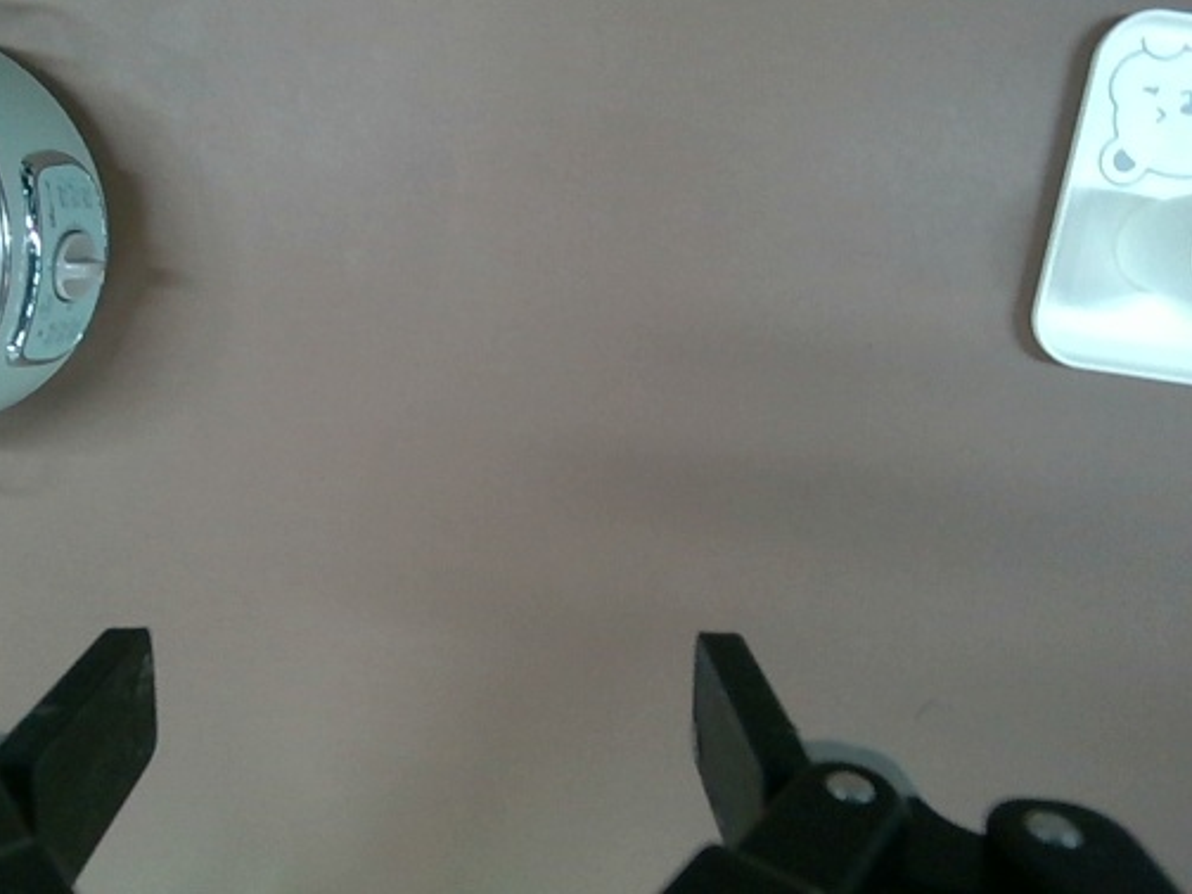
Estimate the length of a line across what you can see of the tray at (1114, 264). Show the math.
Actual size ≈ 22.3 cm
Edges: (1131, 15), (1131, 375)
Apparent size = 375 - 15 = 360 px
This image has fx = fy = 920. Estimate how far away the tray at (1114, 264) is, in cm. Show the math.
Distance from the camera = focal length × actual size / apparent size = 920 × 22.3 / 360 = 57.0 cm
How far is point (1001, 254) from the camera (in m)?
0.583
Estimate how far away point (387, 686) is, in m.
0.639
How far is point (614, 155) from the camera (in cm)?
58.3
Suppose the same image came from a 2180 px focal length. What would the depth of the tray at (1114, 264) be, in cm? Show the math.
Distance from the camera = focal length × actual size / apparent size = 2180 × 22.3 / 360 = 135.0 cm
